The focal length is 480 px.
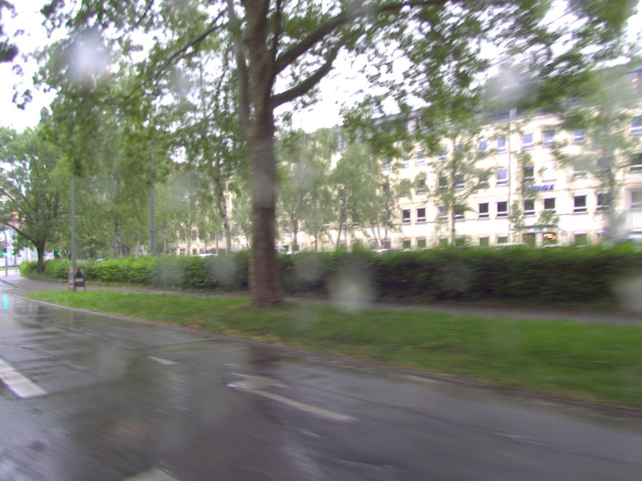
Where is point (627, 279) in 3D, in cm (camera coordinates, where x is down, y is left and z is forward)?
(89, -712, 1139)

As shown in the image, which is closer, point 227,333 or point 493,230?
point 227,333

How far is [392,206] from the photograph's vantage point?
2061 inches

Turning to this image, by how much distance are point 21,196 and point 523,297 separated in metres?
40.6

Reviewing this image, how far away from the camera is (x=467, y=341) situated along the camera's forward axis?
828 centimetres

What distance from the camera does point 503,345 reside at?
7.75m

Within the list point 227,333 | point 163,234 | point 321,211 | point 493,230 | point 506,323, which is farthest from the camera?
point 493,230

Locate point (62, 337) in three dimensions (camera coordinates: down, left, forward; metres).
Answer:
(2.04, 5.58, 10.22)

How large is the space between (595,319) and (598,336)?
3.00 metres

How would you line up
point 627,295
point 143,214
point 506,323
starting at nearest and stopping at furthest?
point 506,323
point 627,295
point 143,214

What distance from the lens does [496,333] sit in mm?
8513

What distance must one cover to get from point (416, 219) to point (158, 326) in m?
53.3

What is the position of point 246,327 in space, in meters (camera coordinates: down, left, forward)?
(1.85, 1.63, 10.37)

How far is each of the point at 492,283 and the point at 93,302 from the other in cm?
1331

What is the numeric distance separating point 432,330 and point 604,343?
9.12 ft

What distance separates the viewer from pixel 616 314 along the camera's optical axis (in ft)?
36.6

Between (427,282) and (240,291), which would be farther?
(240,291)

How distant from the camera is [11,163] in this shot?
37037 millimetres

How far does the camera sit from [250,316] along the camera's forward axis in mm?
11596

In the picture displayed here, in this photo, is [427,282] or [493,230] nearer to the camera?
[427,282]

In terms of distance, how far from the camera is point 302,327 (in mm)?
10302

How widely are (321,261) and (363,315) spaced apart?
19.0ft

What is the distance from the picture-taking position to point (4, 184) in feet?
117
